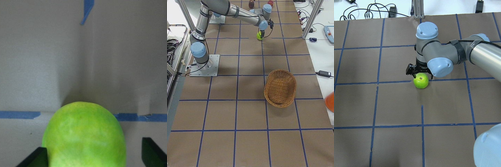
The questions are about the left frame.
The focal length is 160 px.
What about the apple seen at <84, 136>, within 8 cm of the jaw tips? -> Yep.
